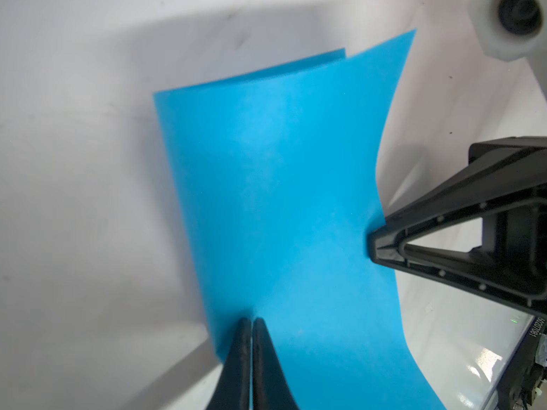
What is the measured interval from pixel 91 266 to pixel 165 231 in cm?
2.2

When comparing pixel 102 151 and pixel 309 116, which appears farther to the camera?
pixel 309 116

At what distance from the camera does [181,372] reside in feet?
0.28

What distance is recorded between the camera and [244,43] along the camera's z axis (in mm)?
77

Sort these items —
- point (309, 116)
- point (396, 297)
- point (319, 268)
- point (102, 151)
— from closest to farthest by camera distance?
1. point (102, 151)
2. point (309, 116)
3. point (319, 268)
4. point (396, 297)

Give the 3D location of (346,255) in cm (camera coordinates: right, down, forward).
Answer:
(3.5, 2.3, 12.2)

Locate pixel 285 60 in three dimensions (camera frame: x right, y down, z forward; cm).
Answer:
(0.4, -4.9, 8.4)

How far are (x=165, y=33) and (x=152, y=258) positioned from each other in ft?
0.21

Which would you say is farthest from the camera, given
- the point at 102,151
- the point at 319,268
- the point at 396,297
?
the point at 396,297

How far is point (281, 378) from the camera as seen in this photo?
0.07 m

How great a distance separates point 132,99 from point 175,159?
0.02 meters

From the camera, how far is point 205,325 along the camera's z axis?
0.09 meters

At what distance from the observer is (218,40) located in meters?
0.07

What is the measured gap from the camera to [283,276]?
0.10 m

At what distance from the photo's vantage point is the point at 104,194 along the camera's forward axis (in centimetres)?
6.3

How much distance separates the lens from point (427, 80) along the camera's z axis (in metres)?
0.14

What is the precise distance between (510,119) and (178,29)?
26.9 cm

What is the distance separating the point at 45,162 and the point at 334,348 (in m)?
0.14

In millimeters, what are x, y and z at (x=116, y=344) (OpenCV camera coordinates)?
(-51, 42, 73)

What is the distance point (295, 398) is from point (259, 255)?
0.07m

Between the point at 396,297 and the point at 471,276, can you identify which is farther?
the point at 396,297

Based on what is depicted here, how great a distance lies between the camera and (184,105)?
0.07 meters
